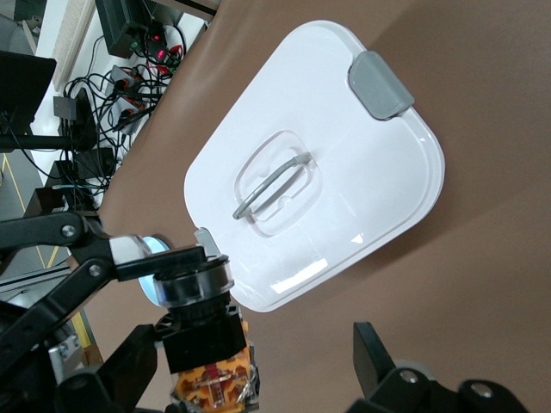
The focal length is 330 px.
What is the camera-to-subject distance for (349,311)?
20.35 inches

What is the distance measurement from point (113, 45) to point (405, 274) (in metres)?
0.779

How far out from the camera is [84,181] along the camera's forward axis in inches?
40.27

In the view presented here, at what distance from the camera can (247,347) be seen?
16.5cm

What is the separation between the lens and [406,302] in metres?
0.460

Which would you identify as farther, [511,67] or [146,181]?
[146,181]

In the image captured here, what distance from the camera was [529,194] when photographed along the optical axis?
0.360 metres

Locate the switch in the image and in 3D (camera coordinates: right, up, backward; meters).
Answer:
[207, 344], at (-0.032, -0.063, -0.154)

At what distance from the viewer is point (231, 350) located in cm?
15.6

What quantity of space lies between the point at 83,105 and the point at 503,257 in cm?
110.9

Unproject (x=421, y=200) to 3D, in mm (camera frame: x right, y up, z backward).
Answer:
(124, 6, -287)

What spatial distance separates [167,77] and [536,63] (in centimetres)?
65.8

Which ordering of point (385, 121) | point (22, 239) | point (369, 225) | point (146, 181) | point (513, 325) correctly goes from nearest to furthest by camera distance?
point (22, 239) → point (385, 121) → point (369, 225) → point (513, 325) → point (146, 181)

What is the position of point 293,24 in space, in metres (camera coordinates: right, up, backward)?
(0.024, 0.286, -0.515)

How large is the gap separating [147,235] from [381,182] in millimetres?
712

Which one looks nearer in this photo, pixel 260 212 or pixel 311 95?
pixel 311 95

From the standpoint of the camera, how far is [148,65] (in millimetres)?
761

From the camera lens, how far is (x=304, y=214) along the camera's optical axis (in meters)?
0.366
